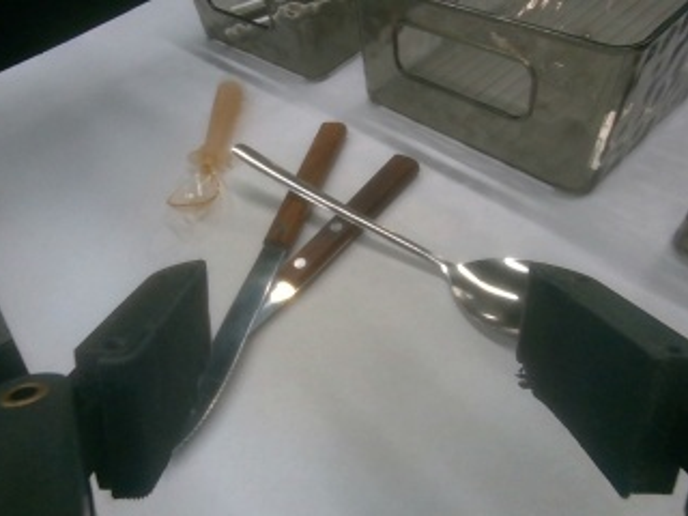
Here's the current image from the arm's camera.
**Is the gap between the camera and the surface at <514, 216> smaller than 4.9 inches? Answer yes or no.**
No

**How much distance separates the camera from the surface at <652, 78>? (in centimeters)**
20.1 centimeters

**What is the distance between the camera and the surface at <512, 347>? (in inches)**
7.5 inches

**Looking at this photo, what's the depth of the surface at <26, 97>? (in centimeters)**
37.7 centimeters

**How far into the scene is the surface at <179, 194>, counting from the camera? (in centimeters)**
27.6 centimeters

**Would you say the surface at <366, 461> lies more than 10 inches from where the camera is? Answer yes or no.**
No

